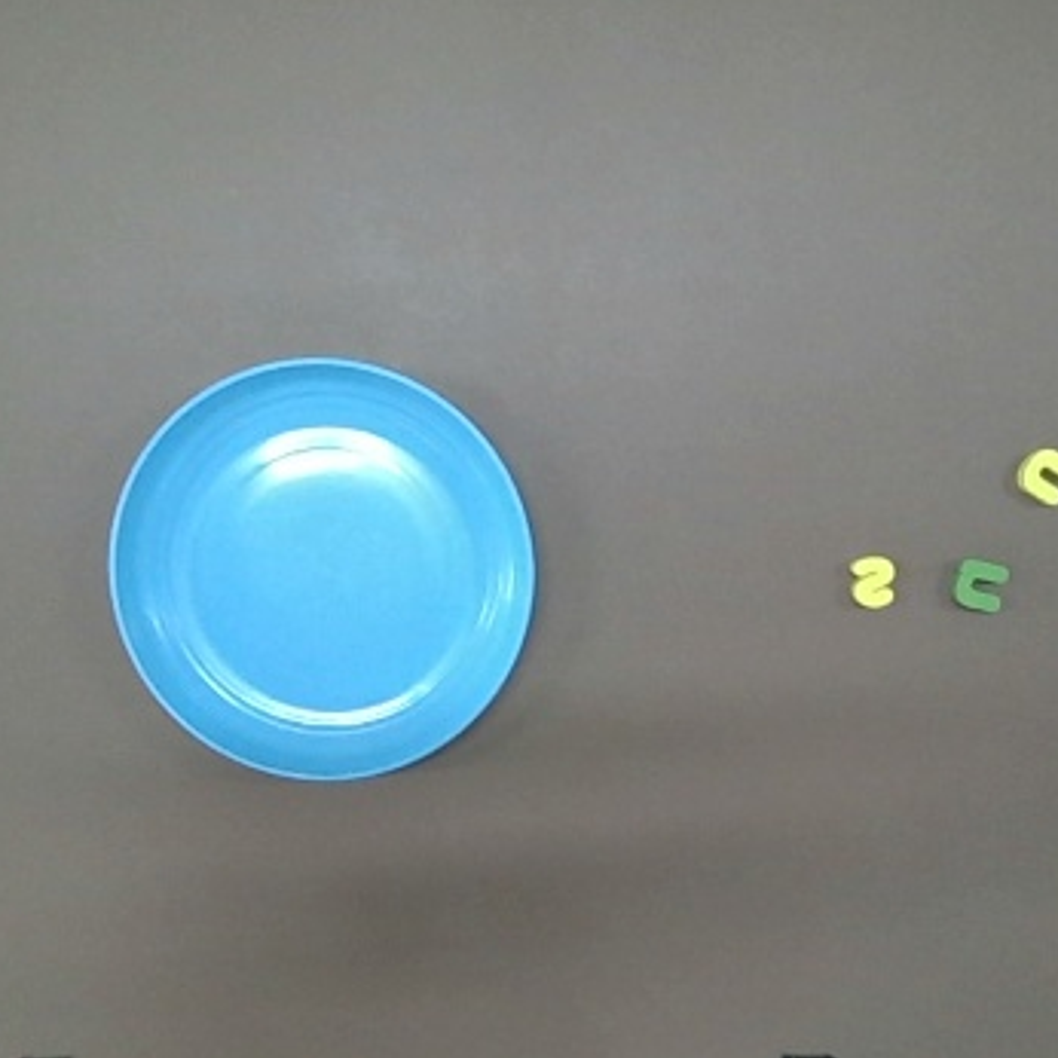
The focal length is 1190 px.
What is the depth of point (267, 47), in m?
0.541
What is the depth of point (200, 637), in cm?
57.0
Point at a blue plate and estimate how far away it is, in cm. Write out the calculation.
Location: (319, 530)
Opposite edges: (111, 568), (533, 568)
Size in pixels = 533 - 111 = 422 px
Actual size ≈ 19.7 cm
Depth = focal length * actual size / size in pixels = 1190 * 19.7 / 422 = 55.6 cm
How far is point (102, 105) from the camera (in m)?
0.543
